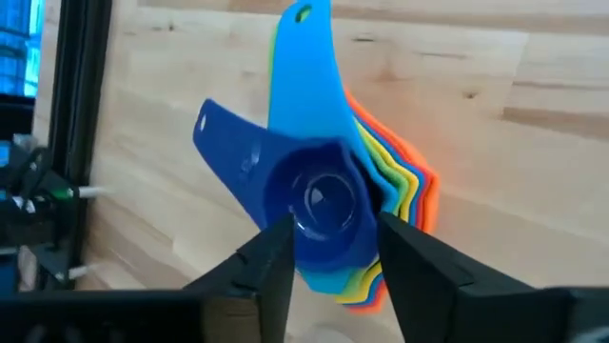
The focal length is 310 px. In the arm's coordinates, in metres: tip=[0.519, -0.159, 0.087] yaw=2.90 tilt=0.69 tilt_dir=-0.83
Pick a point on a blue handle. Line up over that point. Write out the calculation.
Blue handle: at (304, 66)
Where the gripper would land: (360, 219)
Offset right in the picture ≈ -0.026 m
Offset up in the picture ≈ 0.066 m
Picture right, in the arm's axes = (cos(yaw), sin(yaw)) = (cos(2.90), sin(2.90)) = (-0.971, 0.239)
Picture up, in the arm's axes = (-sin(yaw), cos(yaw)) = (-0.239, -0.971)
Move = offset right × picture right + offset up × picture up = -0.026 × (-0.971, 0.239) + 0.066 × (-0.239, -0.971) = (0.009, -0.070) m
Goal = tip + move = (0.519, -0.159) + (0.009, -0.070) = (0.528, -0.229) m
Distance to move = √(0.009² + (-0.070)²) = 0.071 m
Lined up already (within 0.02 m)? 0.071 ≥ 0.02, so no
